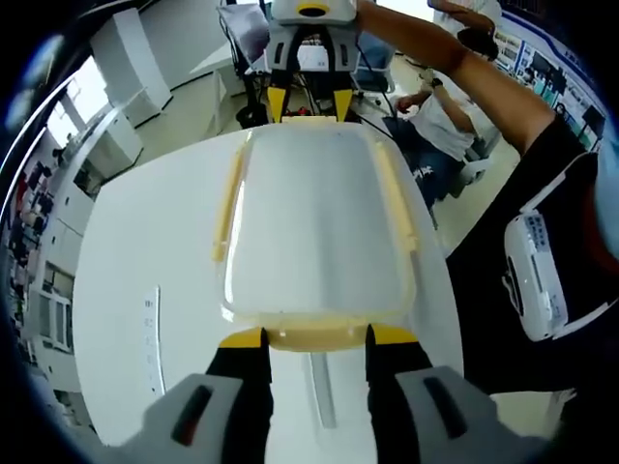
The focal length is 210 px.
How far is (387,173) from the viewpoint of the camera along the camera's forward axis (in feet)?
0.57

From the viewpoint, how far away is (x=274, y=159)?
18.2 centimetres

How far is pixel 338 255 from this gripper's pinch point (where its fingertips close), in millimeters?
44

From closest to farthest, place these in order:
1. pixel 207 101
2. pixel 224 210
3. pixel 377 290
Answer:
pixel 377 290, pixel 224 210, pixel 207 101

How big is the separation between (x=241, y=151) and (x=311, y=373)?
0.31 m

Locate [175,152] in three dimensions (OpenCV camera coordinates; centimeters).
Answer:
(-45.3, -26.1, 51.6)

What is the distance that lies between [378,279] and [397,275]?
0.01 m

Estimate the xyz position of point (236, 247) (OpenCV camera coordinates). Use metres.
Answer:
(-0.057, 0.012, 0.141)

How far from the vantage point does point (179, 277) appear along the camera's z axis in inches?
13.06

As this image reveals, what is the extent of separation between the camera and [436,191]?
2.339 ft

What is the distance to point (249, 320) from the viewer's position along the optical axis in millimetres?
113

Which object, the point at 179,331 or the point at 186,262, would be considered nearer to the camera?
the point at 179,331

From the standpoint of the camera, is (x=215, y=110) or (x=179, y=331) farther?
(x=215, y=110)

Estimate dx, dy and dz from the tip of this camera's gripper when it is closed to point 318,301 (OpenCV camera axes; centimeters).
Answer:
(0.6, -0.6, 0.2)

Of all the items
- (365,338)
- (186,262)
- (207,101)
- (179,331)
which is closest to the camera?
(365,338)

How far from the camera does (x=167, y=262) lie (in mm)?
348

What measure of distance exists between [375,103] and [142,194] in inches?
76.27

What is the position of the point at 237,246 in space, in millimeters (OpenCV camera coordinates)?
(-56, 10, 142)

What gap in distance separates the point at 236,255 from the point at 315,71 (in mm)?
524

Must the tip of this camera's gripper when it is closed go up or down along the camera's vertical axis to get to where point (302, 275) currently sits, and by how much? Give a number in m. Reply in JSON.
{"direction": "up", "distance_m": 0.021}

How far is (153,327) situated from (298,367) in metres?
0.31

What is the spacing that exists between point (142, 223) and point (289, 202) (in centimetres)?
49.6

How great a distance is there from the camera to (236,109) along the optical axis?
6.026 feet

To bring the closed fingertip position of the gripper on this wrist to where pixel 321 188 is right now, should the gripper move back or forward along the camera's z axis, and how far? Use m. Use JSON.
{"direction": "forward", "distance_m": 0.046}

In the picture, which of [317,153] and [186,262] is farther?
[186,262]

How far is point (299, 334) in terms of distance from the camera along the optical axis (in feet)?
0.35

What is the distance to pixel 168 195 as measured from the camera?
1.415ft
